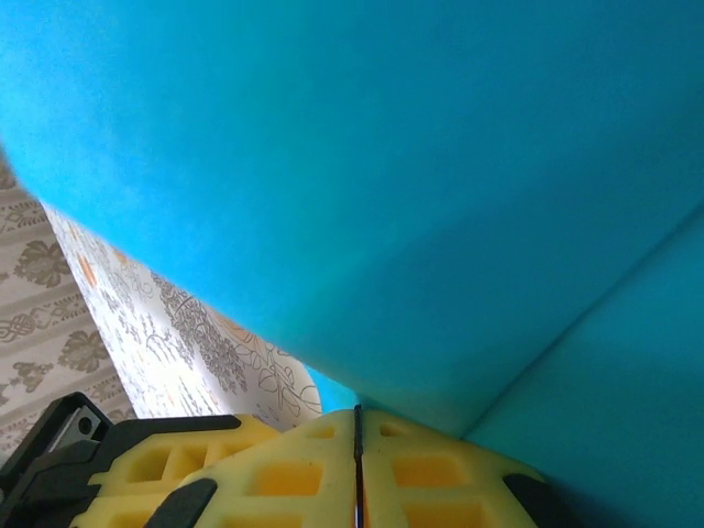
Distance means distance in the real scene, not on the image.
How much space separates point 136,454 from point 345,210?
0.10 metres

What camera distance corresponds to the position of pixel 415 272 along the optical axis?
0.06m

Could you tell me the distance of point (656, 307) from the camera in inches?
1.87

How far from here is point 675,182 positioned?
43 millimetres

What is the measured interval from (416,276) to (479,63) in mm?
29

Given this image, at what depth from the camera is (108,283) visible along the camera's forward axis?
0.33 meters

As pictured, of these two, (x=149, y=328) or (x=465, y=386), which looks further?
(x=149, y=328)

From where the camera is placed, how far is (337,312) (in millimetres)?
75

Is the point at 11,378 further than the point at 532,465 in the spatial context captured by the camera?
Yes

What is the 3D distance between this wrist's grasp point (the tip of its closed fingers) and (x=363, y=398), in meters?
0.009

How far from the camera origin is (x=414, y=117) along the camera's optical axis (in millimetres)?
55

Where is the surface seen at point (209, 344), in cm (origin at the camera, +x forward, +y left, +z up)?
(17.4, 5.9, -3.3)

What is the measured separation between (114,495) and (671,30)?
139mm

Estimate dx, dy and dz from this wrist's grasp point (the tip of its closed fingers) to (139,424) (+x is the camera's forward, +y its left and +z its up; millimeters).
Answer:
(37, 67, -13)

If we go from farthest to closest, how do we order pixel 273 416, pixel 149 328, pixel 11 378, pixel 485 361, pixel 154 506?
pixel 11 378
pixel 149 328
pixel 273 416
pixel 154 506
pixel 485 361

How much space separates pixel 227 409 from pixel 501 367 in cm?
16.1

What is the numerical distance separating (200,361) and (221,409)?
2.6cm

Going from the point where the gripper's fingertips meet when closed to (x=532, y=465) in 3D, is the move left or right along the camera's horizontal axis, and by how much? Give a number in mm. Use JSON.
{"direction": "right", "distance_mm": 26}

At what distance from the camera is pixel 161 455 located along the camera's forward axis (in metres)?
0.12

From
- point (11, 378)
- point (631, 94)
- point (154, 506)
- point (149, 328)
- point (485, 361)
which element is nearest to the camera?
point (631, 94)

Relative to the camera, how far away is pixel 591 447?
0.187ft

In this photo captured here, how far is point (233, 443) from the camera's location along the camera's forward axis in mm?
122

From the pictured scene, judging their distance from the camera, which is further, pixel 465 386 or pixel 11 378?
pixel 11 378

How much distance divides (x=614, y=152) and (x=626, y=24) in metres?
0.01

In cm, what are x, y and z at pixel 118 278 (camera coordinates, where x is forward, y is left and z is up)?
(28.6, 15.9, -1.0)

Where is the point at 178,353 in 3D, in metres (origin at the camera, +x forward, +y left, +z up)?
(0.228, 0.094, -0.048)

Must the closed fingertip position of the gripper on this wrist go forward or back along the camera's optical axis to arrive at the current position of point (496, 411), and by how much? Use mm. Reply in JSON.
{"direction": "back", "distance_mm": 26}
